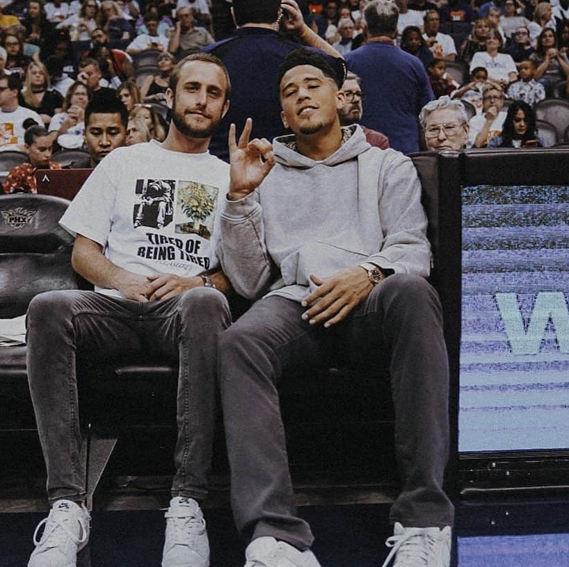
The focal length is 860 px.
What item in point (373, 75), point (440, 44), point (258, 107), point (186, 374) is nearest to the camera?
point (186, 374)

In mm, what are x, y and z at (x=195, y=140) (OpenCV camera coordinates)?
(-264, -427, 2551)

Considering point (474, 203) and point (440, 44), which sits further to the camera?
point (440, 44)

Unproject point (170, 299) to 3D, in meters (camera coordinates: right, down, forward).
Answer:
(-0.29, 0.04, 2.21)

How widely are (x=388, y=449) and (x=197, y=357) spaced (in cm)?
91

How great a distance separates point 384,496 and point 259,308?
30.6 inches

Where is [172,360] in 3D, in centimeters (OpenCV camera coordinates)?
(-29, 20, 222)

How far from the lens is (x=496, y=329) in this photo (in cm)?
217

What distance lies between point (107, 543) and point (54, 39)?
7365 millimetres

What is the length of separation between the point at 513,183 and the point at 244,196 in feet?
2.20

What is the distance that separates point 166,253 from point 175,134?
387 mm

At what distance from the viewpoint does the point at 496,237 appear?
7.11 ft

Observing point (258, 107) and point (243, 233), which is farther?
point (258, 107)

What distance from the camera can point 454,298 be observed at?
2136 mm

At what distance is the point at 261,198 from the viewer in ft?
7.58

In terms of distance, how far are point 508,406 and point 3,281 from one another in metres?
1.62

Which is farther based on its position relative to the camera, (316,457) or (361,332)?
(316,457)

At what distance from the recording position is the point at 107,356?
7.26ft

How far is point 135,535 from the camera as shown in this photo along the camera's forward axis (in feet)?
6.71

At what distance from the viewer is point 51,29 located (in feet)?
29.7

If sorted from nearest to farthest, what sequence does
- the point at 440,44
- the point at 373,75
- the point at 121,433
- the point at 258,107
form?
the point at 121,433, the point at 258,107, the point at 373,75, the point at 440,44

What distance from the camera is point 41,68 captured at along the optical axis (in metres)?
7.20

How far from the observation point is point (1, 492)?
8.27 feet
